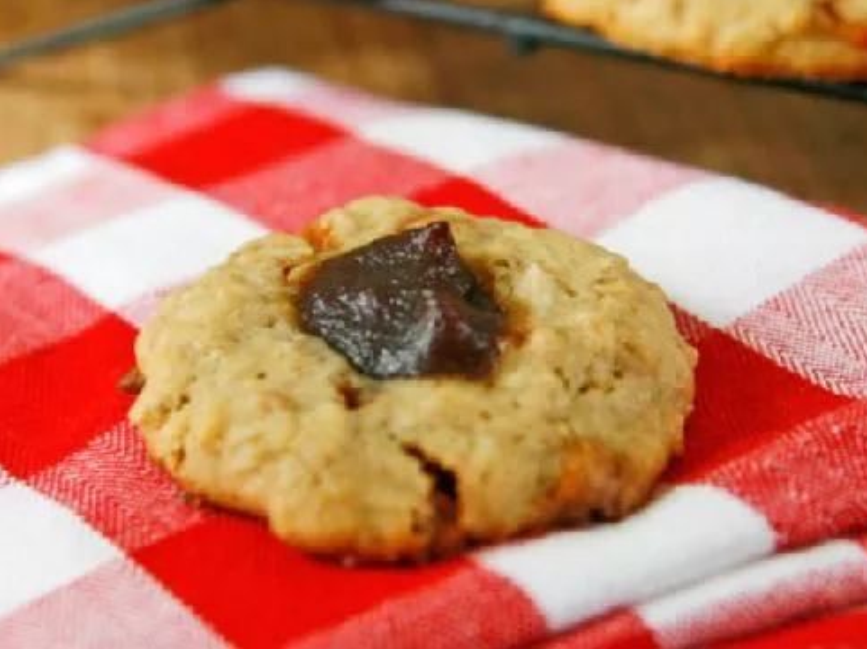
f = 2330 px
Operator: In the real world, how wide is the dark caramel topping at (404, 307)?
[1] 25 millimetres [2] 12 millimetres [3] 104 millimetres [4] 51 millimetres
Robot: [1] 25 millimetres
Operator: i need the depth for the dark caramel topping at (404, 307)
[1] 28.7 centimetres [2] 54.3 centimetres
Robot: [1] 28.7 centimetres
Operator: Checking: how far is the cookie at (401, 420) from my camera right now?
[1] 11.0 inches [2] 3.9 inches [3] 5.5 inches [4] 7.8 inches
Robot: [1] 11.0 inches
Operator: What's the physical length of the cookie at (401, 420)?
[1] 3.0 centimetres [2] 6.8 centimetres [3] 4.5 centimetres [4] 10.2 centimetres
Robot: [2] 6.8 centimetres
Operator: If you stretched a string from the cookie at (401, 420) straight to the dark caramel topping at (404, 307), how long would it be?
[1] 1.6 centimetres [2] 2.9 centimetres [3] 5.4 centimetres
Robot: [1] 1.6 centimetres
